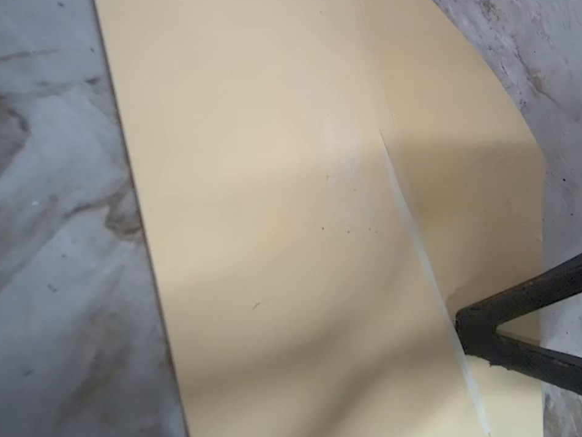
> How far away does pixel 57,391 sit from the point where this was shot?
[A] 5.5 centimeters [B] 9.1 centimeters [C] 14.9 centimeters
B
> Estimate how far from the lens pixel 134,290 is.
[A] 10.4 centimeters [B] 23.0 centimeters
A
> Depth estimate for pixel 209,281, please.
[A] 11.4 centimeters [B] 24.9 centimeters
A
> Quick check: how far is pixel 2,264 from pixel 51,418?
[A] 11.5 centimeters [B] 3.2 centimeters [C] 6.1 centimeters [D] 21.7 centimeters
B
